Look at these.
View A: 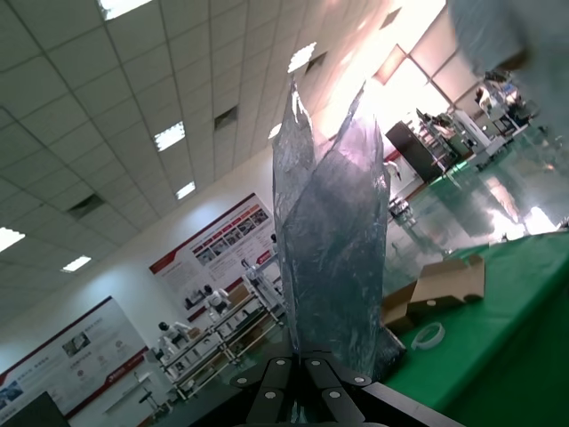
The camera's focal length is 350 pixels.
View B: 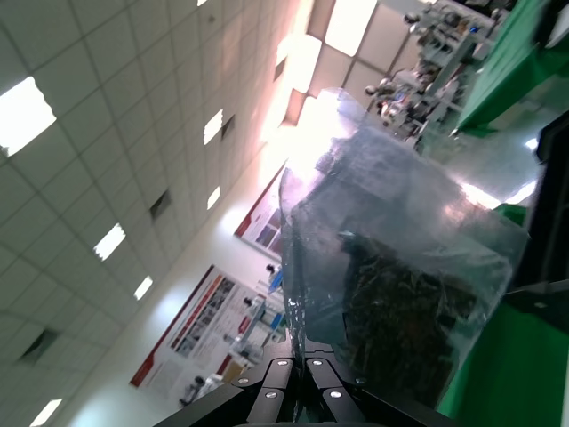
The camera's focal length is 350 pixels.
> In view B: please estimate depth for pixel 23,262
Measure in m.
~3.9 m.
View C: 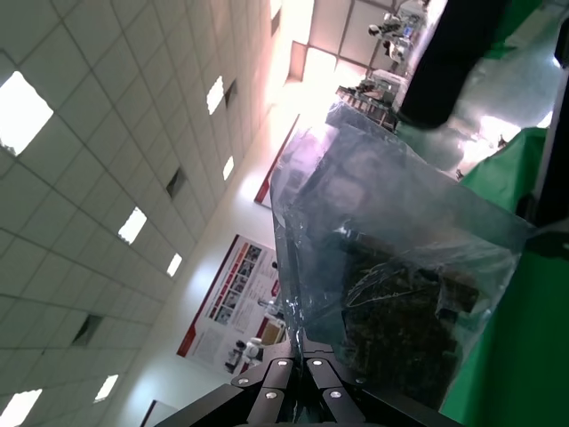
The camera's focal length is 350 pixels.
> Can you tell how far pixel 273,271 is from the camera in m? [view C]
~8.0 m.
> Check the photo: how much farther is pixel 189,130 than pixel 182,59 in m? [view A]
~1.6 m.
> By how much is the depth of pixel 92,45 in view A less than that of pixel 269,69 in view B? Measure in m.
4.3 m.
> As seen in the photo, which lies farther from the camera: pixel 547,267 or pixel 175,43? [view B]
Pixel 175,43.
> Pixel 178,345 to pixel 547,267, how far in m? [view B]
~8.0 m.
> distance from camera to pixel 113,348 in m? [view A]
~6.8 m.
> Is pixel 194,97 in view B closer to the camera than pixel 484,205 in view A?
No.
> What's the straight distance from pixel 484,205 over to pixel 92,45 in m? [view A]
~4.8 m.
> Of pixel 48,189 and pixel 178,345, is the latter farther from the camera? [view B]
Yes.
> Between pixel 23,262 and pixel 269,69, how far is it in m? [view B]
~5.8 m.
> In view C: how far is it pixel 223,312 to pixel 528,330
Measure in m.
~7.6 m.
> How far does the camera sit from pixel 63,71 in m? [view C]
~3.2 m.
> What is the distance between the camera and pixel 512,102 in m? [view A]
~5.8 m.
